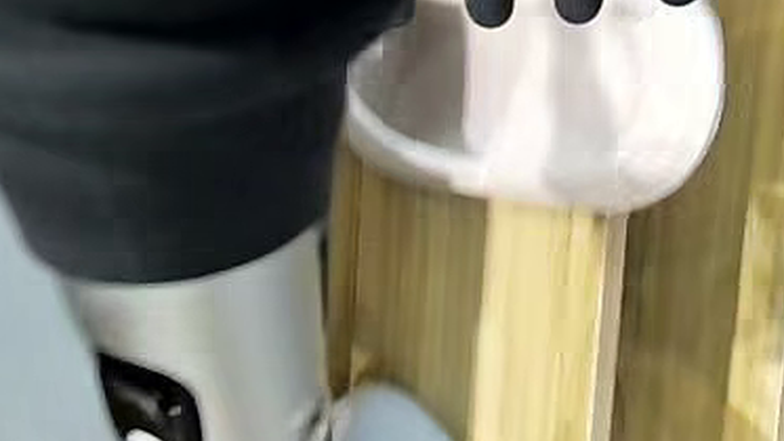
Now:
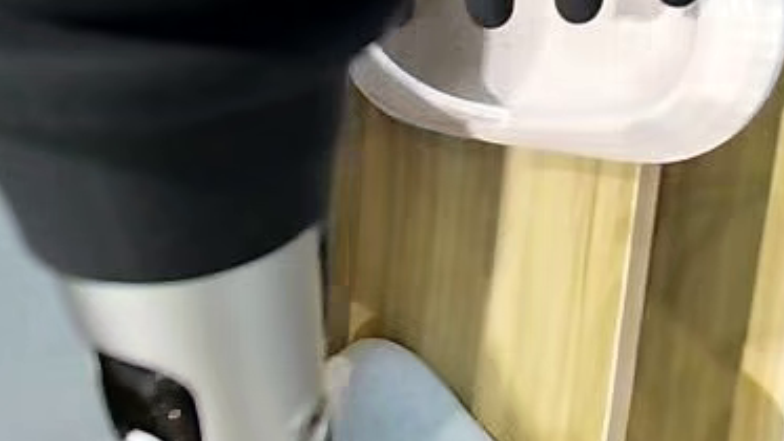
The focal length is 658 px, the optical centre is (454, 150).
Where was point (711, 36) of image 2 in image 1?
[661, 91]
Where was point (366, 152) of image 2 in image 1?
[362, 206]
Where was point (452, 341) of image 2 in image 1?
[446, 384]
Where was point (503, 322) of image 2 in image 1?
[490, 361]
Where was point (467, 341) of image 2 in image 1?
[457, 380]
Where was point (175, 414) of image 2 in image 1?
on the gripper
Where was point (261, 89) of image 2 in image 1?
on the gripper
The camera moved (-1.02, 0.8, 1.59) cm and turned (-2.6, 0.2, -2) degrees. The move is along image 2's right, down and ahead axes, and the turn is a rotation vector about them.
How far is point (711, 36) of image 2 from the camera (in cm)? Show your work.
In image 1: (661, 91)
Lens distortion: small
Corrected for the turn = (661, 91) rotated by (2.6, -0.2, 2) degrees = (662, 68)
Shift in x = 662 - 711 = -49 px
Pixels from centre = 662 - 454 = 208 px
Depth = (focal length × move right - pixels from centre × move ahead) / shift = (658 × (-1.02) - 208 × 1.59) / (-49) = (-671.16 - 330.72) / (-49) = -1001.88 / (-49) = 20.4 cm
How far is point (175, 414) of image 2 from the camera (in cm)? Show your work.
In image 1: it moves with the camera, so can't triangulate
Depth by eye ≈ 6.2 cm
